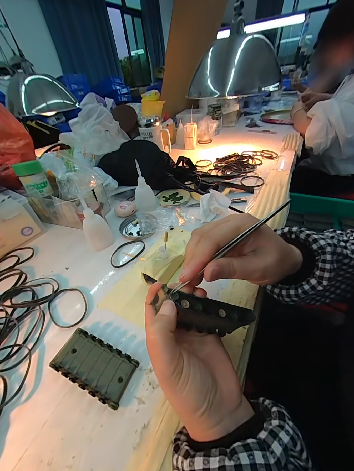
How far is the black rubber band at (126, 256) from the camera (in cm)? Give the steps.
Endpoints: (110, 263), (143, 241)
True size ≈ 7.3 cm
Apparent size = sqrt((143 - 110)^2 + (263 - 241)^2) = 40 px
Focal length ≈ 180 px
Distance = focal length * true size / apparent size = 180 * 7.3 / 40 = 32.9 cm
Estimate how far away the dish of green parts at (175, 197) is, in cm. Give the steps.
Endpoints: (157, 200), (190, 195)
True size ≈ 8.3 cm
Apparent size = sqrt((190 - 157)^2 + (200 - 195)^2) = 33 px
Distance = focal length * true size / apparent size = 180 * 8.3 / 33 = 45.3 cm
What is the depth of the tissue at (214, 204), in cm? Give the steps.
Endpoints: (211, 189), (211, 221)
True size ≈ 6.7 cm
Apparent size = 221 - 189 = 32 px
Distance = focal length * true size / apparent size = 180 * 6.7 / 32 = 37.7 cm
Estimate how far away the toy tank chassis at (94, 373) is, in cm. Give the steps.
Endpoints: (62, 346), (126, 387)
True size ≈ 8.4 cm
Apparent size = sqrt((126 - 62)^2 + (387 - 346)^2) = 76 px
Distance = focal length * true size / apparent size = 180 * 8.4 / 76 = 19.9 cm
